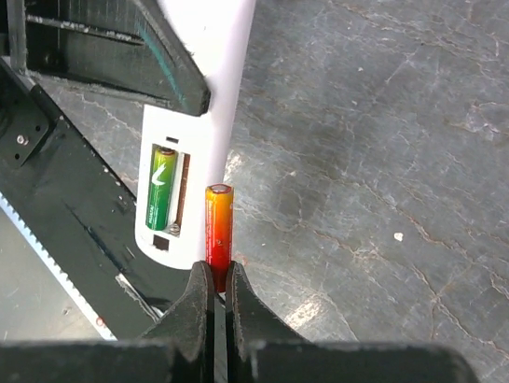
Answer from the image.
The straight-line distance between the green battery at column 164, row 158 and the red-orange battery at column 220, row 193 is 5 centimetres.
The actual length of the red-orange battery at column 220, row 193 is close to 4 centimetres.
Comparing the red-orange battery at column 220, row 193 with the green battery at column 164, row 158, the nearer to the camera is the red-orange battery.
